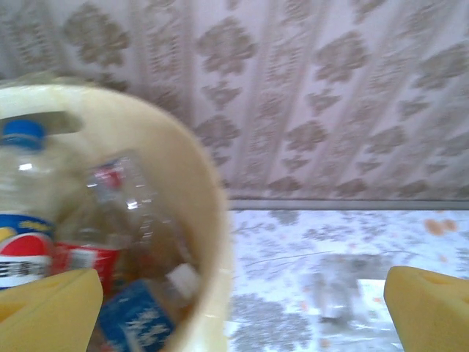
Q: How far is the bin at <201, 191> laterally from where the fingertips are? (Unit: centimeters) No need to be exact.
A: left: 3
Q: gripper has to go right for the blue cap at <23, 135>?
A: No
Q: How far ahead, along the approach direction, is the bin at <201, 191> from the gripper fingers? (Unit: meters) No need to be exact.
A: 0.13
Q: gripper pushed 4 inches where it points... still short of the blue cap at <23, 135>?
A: Yes
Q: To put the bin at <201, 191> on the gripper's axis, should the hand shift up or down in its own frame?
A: down
